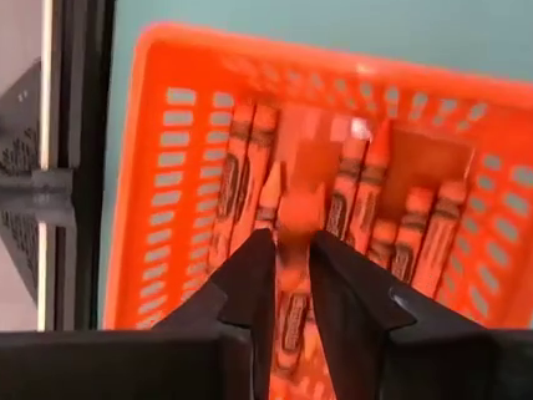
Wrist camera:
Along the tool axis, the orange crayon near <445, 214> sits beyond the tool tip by 2 centimeters.
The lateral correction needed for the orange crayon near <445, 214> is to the right.
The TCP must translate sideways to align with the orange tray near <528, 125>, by 5 centimeters right.
